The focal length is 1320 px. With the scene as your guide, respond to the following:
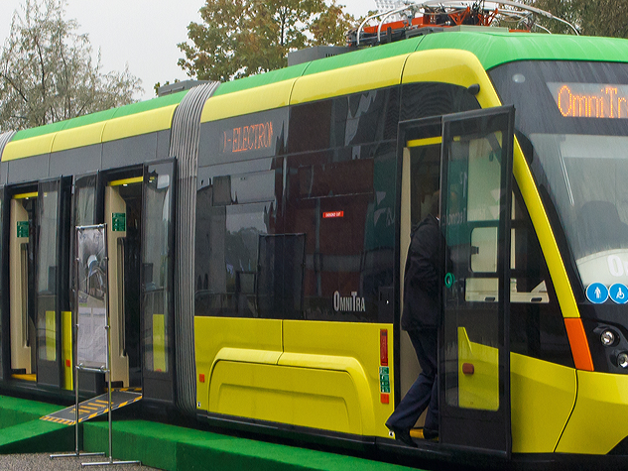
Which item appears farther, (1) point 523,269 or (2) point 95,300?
(2) point 95,300

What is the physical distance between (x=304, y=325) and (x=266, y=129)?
6.28 ft

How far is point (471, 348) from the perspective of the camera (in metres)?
8.69

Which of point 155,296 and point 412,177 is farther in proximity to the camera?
point 155,296

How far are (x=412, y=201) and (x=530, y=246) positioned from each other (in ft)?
4.88

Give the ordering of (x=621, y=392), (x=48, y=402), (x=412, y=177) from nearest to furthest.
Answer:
(x=621, y=392)
(x=412, y=177)
(x=48, y=402)

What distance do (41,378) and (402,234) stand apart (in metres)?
7.33

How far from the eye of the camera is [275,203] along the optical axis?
11184mm

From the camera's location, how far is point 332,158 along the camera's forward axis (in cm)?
1049

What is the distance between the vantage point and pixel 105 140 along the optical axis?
47.3 ft

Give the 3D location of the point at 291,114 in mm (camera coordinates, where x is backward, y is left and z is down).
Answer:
(-11170, 192, -1026)

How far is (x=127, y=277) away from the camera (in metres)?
14.4

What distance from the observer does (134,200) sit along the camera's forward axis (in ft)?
48.2

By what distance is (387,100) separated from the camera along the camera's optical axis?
9946 mm

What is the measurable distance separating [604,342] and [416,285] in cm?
158

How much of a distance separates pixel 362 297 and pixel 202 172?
121 inches

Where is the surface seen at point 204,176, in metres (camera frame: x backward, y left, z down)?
(-12.37, 1.02, -0.56)

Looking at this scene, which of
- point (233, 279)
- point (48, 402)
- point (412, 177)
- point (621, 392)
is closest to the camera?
point (621, 392)

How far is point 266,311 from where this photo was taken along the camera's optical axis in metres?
11.1

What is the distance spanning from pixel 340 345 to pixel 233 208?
2.19 meters

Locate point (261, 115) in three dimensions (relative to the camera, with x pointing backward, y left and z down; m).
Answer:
(-11.61, 0.46, -1.06)

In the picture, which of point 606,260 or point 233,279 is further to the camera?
point 233,279

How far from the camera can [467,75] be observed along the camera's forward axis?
9.09m
